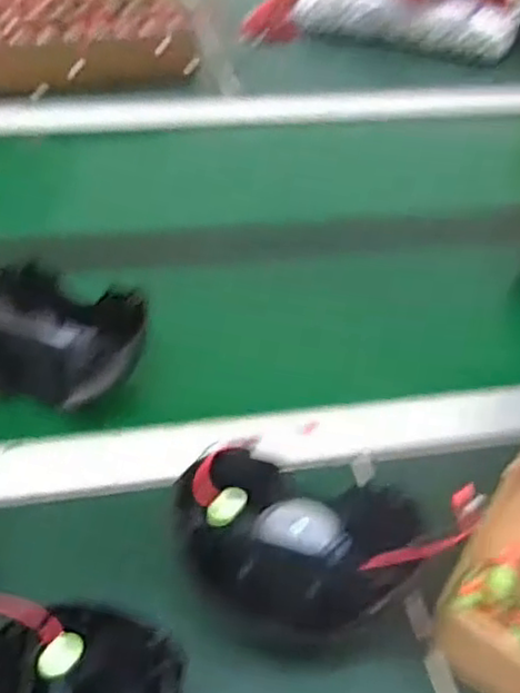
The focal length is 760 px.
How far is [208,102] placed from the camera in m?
0.88

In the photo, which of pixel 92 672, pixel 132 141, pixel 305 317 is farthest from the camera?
pixel 132 141

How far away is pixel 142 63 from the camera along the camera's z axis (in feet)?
2.71

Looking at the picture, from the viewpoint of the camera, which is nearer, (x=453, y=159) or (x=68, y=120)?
(x=68, y=120)

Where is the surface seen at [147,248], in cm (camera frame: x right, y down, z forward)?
(-9.6, -8.3, 64.8)

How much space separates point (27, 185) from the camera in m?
0.87

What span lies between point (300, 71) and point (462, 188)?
0.24 meters

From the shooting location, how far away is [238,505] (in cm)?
39.7

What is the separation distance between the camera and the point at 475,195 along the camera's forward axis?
91.0 centimetres

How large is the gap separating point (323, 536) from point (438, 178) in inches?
24.24

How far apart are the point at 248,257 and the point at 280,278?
1.36 inches

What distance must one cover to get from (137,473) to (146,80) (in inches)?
20.74

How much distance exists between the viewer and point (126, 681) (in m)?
0.35

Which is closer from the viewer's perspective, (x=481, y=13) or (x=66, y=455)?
(x=66, y=455)

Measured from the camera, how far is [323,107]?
90.9 cm

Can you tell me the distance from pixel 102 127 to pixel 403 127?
34.7 centimetres

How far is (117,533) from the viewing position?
0.48m

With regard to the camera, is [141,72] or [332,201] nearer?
[141,72]

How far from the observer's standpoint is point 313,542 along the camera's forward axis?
0.41m

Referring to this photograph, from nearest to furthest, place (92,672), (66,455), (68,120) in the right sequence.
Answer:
(92,672) < (66,455) < (68,120)

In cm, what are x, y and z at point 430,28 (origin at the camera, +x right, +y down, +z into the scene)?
(21.1, -39.4, 97.8)

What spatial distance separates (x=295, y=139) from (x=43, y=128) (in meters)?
0.30

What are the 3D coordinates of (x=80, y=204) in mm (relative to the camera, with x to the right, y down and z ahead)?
(-215, -169, 908)
